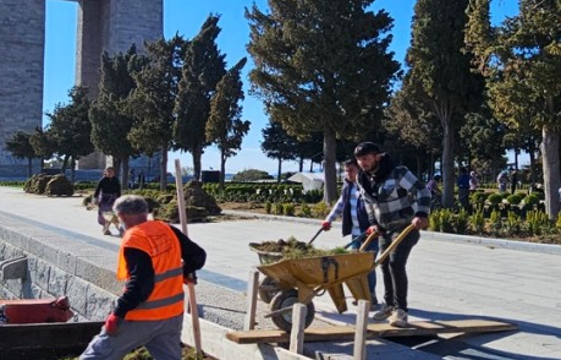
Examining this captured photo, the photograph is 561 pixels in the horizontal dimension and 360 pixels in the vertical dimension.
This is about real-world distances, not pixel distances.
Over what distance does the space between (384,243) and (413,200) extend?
0.51 m

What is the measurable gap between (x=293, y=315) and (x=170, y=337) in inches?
32.0

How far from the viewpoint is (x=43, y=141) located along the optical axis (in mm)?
50380

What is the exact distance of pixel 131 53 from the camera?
43848mm

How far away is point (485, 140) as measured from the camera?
4330 cm

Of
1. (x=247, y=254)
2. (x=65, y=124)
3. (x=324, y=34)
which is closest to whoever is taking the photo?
(x=247, y=254)

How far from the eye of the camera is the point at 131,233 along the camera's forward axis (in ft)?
13.4

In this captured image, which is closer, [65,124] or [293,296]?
[293,296]

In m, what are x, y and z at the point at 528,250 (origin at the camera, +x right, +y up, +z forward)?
(4.35, -1.22, 12.06)

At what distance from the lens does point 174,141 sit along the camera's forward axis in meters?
32.2

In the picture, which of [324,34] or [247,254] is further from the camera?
[324,34]

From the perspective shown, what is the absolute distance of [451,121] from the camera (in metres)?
22.4

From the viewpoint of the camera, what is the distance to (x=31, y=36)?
63433 mm

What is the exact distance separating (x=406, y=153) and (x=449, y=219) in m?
39.0

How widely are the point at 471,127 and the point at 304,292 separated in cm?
4040

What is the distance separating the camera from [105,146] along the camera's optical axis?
4008cm

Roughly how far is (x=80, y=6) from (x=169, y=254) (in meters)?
78.3

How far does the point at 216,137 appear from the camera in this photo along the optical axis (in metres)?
29.2

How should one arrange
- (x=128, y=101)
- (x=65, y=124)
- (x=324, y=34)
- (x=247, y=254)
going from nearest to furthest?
1. (x=247, y=254)
2. (x=324, y=34)
3. (x=128, y=101)
4. (x=65, y=124)

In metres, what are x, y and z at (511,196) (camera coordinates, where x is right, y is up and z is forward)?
(7.61, -0.53, 22.54)

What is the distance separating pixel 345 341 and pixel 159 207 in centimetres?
1567

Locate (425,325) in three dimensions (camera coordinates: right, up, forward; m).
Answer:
(1.09, -1.08, 5.15)

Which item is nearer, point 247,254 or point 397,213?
point 397,213
